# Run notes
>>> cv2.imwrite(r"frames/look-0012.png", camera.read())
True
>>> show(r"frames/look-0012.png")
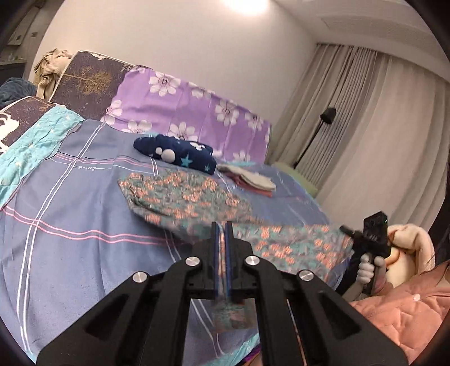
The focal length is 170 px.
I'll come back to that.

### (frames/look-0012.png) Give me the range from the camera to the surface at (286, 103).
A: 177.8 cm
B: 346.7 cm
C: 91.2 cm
A

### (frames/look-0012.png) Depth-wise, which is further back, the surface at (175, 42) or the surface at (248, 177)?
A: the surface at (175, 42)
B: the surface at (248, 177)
A

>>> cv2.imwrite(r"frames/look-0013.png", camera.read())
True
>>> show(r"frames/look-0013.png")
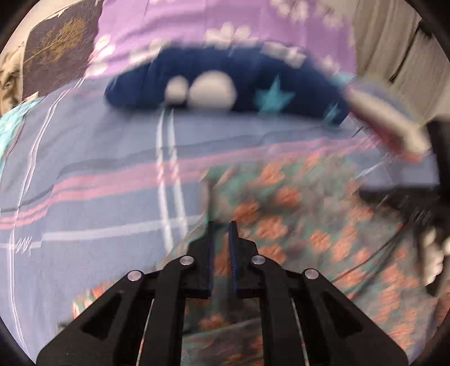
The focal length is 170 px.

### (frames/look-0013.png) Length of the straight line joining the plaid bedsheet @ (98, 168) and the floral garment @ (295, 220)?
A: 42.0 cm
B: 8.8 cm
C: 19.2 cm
C

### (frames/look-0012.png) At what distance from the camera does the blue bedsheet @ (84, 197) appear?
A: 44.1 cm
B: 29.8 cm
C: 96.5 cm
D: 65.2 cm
B

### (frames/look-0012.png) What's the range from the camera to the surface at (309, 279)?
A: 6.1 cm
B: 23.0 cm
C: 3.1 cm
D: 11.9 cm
A

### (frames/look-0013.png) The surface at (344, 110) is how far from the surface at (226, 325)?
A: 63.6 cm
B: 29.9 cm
B

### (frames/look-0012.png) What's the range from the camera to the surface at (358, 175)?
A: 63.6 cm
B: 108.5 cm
B

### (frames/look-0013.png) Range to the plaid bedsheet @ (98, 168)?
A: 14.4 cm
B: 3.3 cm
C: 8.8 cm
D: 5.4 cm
A

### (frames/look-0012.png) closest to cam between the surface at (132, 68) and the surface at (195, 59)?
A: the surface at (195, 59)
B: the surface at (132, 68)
B

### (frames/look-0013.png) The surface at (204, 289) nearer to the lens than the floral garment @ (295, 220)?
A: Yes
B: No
A

